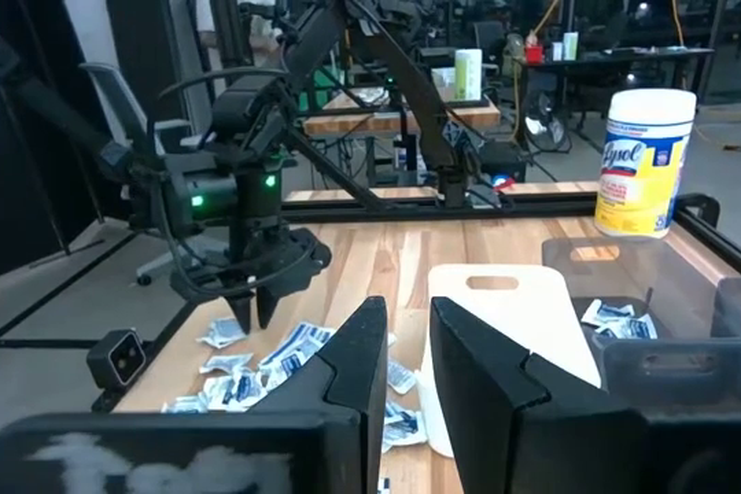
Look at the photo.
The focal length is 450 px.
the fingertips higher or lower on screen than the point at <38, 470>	higher
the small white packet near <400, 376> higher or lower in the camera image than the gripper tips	lower
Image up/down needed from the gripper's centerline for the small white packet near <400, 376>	down
